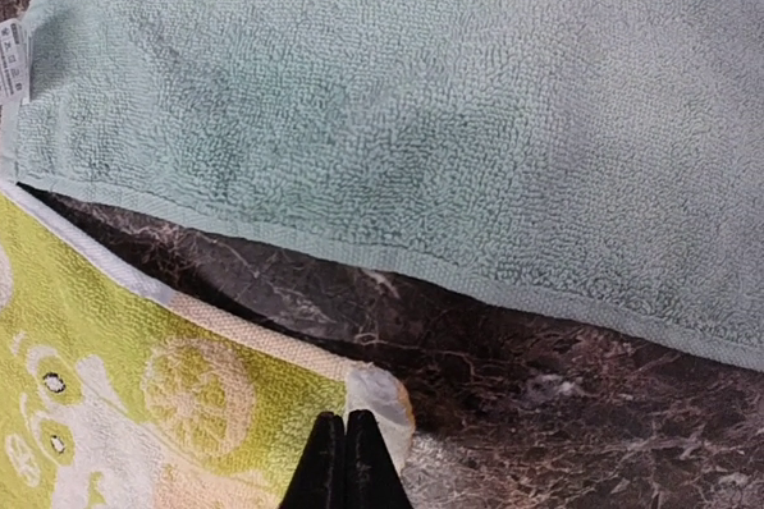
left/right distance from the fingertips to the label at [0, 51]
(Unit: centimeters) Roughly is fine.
12 centimeters to the left
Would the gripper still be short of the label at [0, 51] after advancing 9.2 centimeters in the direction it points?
no
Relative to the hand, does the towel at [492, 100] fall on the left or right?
right
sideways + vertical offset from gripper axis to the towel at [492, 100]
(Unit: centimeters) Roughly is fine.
4 centimeters to the right and 7 centimeters up
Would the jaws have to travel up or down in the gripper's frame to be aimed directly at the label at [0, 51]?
up
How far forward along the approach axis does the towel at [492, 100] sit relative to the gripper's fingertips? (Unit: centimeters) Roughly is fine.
4 centimeters
